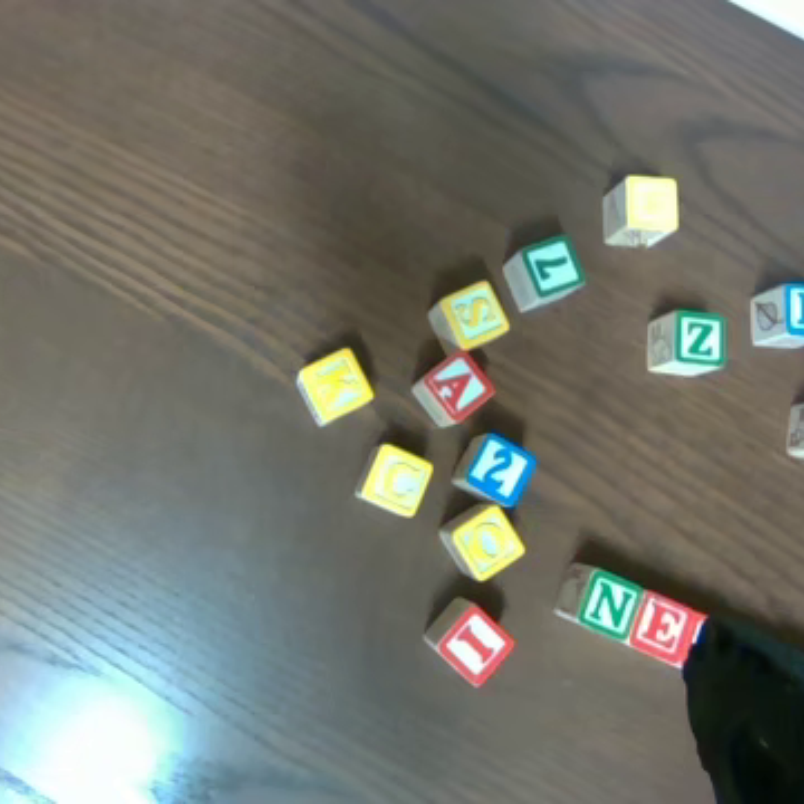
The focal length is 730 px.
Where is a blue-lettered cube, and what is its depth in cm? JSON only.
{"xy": [492, 470], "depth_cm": 37.9}
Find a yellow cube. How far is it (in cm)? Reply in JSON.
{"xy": [398, 470], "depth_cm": 37.4}
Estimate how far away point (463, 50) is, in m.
0.441
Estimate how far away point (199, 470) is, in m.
0.394
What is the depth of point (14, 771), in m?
0.368
